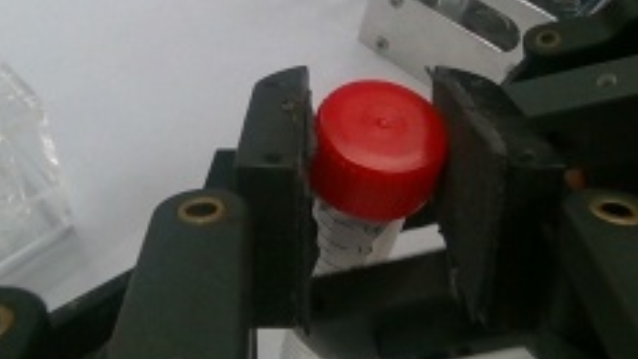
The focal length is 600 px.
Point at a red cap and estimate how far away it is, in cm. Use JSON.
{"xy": [379, 157], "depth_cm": 9.0}
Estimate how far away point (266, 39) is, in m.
0.336
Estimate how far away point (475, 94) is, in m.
0.095
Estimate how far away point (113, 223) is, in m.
0.244
